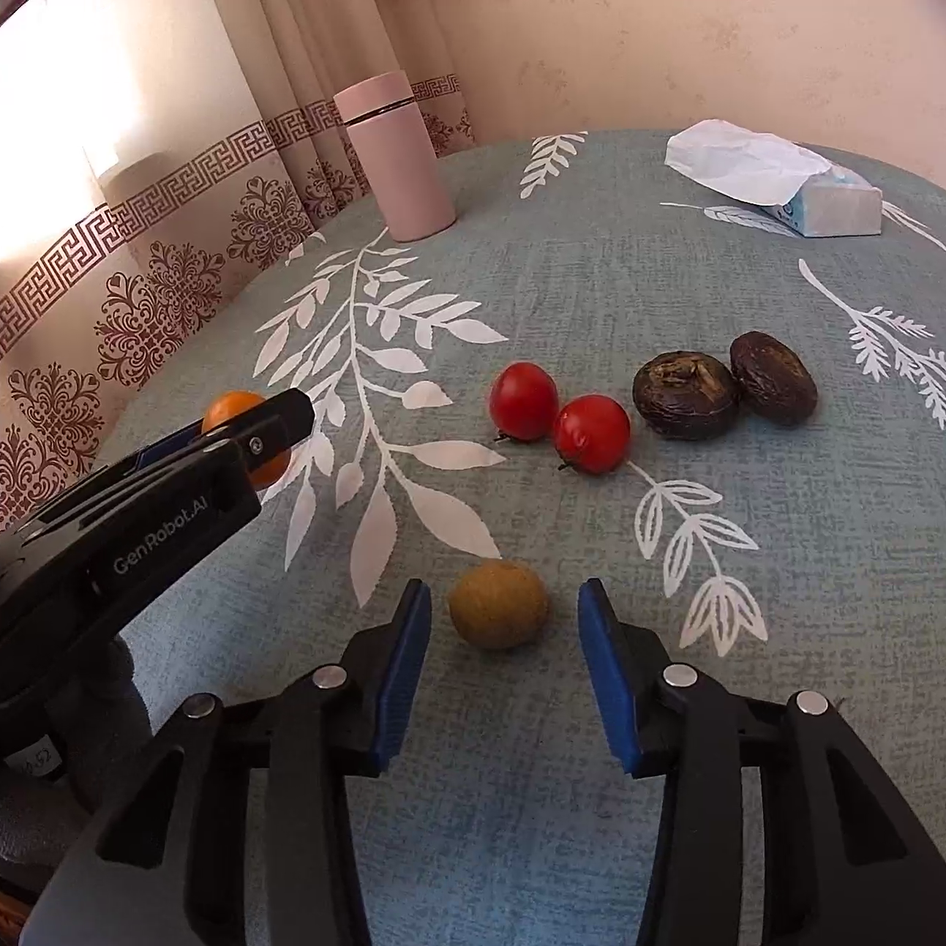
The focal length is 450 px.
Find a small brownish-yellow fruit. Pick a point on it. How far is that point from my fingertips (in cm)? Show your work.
Where the fingertips would meet: at (503, 604), depth ≈ 12.9 cm
Small brownish-yellow fruit: at (499, 606), depth ≈ 11.7 cm
Ahead = object depth − fingertip depth = 11.7 − 12.9 = -1.2 cm
Right of the fingertips ≈ -0.1 cm
Down from the fingertips ≈ -0.3 cm
Distance = √(ahead² + right² + down²) = √((-1.2)² + (-0.1)² + (-0.3)²) = 1.2 cm
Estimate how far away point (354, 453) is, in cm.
19.7
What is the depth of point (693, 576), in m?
0.127
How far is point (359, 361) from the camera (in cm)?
24.4
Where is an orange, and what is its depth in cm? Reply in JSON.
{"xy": [231, 404], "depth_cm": 14.3}
